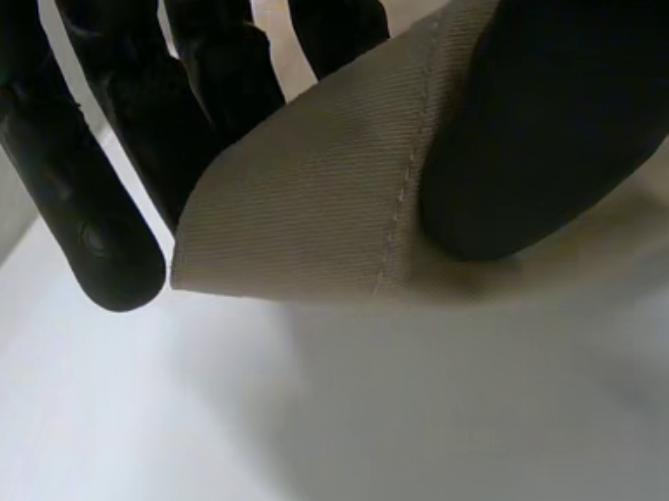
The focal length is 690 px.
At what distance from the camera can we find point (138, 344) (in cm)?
27.8

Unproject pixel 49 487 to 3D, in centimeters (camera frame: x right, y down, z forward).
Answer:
(-11.0, 9.1, 25.2)

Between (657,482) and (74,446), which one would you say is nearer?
(657,482)

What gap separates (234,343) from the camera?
9.06 inches

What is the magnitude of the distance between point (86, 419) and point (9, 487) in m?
0.050

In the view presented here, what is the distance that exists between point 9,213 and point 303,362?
434mm

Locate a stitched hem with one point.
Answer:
(334, 203)

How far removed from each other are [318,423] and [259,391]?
3.2 cm

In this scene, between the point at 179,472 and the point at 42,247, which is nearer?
the point at 179,472

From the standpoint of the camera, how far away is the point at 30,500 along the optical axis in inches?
10.09

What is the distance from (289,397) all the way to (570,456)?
0.281 ft

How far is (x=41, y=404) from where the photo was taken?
1.007 feet

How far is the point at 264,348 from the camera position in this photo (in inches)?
8.52

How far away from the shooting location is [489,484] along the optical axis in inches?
5.36

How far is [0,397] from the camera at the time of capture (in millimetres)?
350

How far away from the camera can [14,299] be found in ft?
1.482

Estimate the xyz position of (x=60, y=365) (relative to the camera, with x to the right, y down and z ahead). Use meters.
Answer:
(-0.133, 0.056, 0.322)

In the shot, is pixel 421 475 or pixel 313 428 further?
pixel 313 428
